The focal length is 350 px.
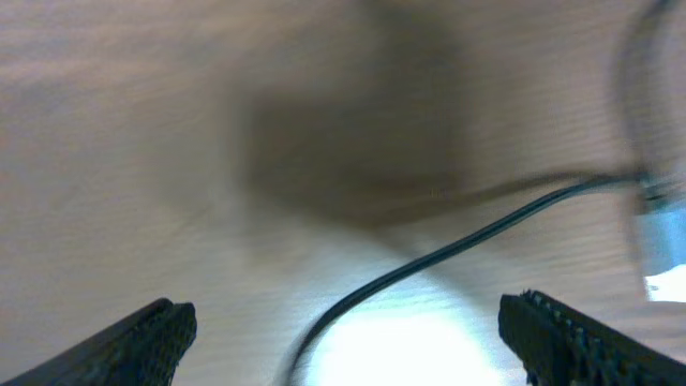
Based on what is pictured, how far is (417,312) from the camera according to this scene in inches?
5.95

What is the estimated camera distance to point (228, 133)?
0.157 meters

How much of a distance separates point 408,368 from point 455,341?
23 mm

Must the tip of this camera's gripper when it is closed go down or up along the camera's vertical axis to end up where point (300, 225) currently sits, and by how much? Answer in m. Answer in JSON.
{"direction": "up", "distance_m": 0.020}

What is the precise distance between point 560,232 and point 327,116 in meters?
0.111

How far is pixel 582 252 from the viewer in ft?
0.478

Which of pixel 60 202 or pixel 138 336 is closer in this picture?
pixel 138 336

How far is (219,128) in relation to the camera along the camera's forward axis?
6.18 inches

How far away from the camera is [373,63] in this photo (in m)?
0.152

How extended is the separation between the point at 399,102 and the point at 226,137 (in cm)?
7.8

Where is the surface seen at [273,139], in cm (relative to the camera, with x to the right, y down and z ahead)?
(-3.2, -2.4, 15.5)

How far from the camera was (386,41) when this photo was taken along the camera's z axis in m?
0.151

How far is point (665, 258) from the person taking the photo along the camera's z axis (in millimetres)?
143

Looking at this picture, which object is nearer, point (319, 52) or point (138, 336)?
point (138, 336)

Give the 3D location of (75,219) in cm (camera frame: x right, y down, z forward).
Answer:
(-12.7, 1.2, 16.2)

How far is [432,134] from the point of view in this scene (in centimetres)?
15.0

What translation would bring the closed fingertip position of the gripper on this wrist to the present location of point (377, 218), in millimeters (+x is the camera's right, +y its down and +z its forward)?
(15, -23, 57)

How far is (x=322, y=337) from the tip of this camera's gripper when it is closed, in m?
0.067

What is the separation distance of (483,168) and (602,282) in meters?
0.069

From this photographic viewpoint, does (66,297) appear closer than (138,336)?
No

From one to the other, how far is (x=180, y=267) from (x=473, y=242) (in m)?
0.131

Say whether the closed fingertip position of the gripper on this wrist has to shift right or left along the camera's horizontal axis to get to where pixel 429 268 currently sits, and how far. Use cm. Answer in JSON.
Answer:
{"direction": "right", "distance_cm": 3.7}

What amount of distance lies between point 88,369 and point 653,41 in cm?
21.5

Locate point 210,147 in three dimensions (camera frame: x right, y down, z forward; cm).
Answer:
(-6.1, -2.1, 15.7)

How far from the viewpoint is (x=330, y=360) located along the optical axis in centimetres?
15.4
